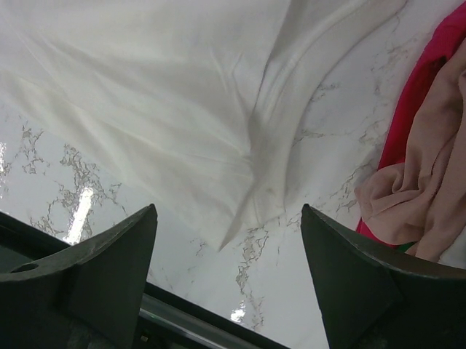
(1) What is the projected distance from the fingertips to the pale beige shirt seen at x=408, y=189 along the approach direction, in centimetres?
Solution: 2.1 centimetres.
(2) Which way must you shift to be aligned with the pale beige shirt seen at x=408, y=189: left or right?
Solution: Right.
